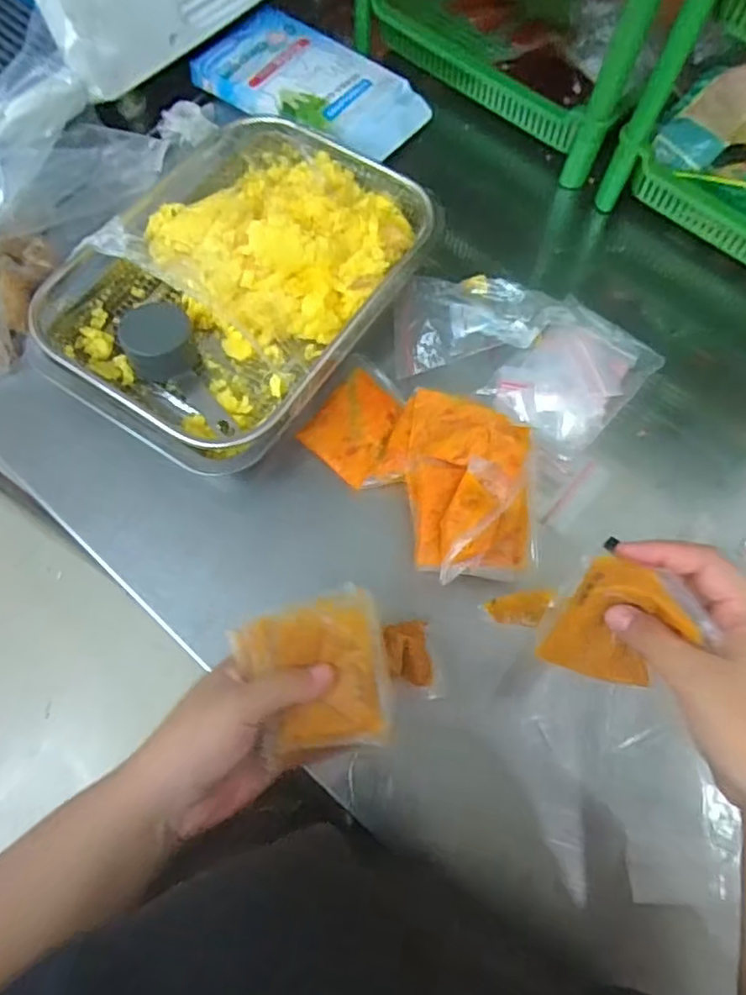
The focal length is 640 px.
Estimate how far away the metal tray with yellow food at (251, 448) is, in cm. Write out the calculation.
Edge pixels: (337, 143), (116, 426)
True size ≈ 28.7 cm
Size in pixels = √((337 - 116)² + (426 - 143)²) = 359 px
Depth = focal length · true size / size in pixels = 640 · 28.7 / 359 = 51.2 cm
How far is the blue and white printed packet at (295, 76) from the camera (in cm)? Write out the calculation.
Edge pixels: (220, 40), (408, 141)
True size ≈ 21.0 cm
Size in pixels = √((408 - 220)² + (141 - 40)²) = 213 px
Depth = focal length · true size / size in pixels = 640 · 21.0 / 213 = 63.1 cm
